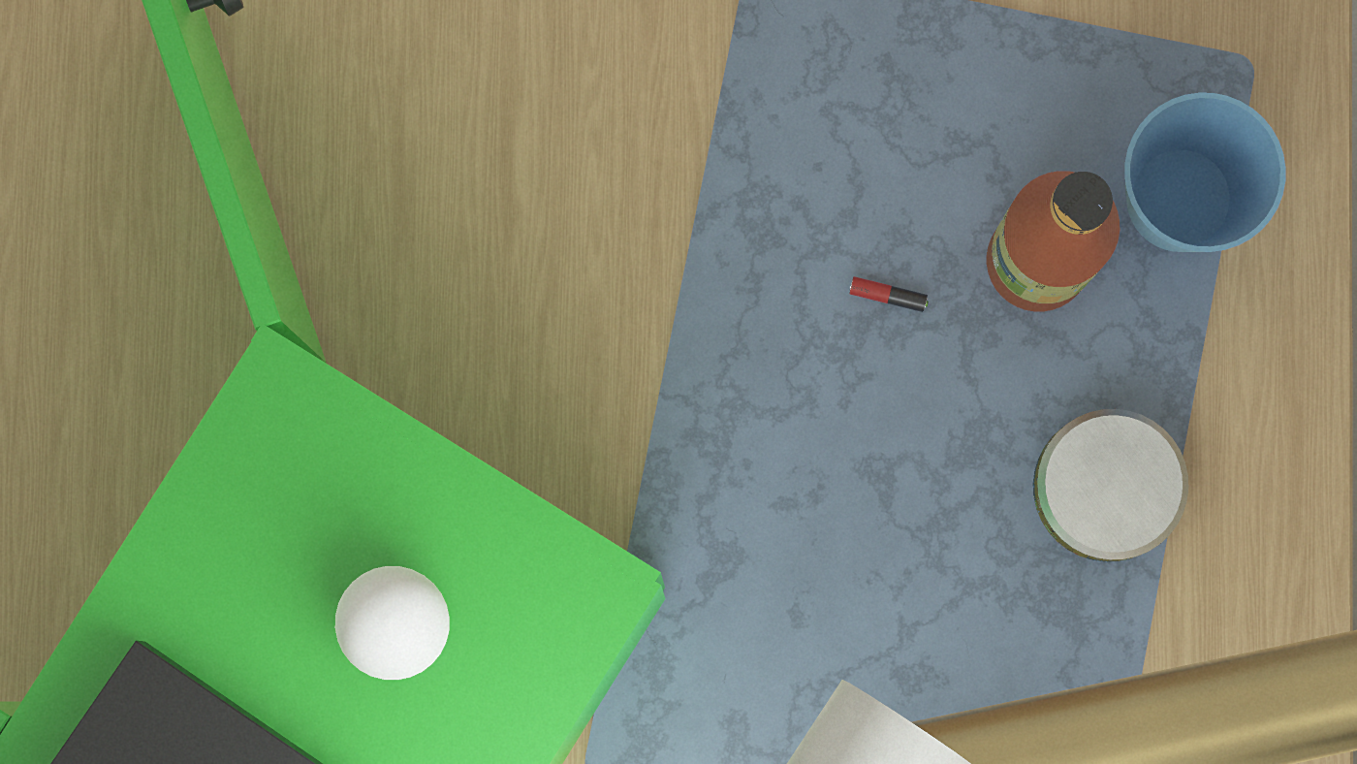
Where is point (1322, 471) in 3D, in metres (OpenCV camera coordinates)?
(0.368, 0.051, 1.956)

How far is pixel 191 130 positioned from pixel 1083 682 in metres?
0.60

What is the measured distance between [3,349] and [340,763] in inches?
15.26

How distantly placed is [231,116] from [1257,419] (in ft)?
1.99

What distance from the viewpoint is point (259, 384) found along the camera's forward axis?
5.724 ft

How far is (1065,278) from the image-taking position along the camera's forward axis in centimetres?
182.2

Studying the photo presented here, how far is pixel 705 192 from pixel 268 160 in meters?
0.25

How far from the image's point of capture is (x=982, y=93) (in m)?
1.98

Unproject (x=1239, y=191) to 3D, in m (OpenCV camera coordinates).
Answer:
(0.319, -0.108, 1.946)

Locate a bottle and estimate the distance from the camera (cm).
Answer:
[1053, 239], 178.9 cm

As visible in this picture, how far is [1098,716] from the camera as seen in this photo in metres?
1.53

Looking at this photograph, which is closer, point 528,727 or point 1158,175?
point 528,727

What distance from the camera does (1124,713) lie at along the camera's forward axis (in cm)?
153.5

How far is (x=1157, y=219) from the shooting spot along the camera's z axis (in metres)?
1.96

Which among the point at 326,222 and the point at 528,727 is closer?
the point at 528,727

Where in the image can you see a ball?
[392, 622]

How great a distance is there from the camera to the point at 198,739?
169.7 centimetres

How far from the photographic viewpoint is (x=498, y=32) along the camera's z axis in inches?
78.07
